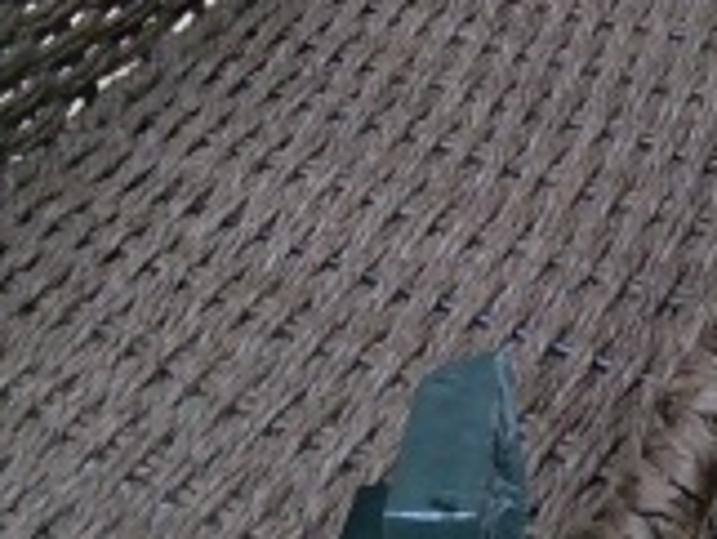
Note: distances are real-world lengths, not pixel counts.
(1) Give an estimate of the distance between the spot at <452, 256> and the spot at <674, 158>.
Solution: about 2.5 in
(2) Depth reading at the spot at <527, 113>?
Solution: about 10.9 in
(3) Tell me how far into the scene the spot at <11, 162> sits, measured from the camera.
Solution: about 12.4 in
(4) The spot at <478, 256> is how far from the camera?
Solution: about 9.6 in
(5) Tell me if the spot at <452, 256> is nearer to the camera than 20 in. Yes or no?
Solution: yes
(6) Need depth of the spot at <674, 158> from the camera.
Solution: about 9.8 in
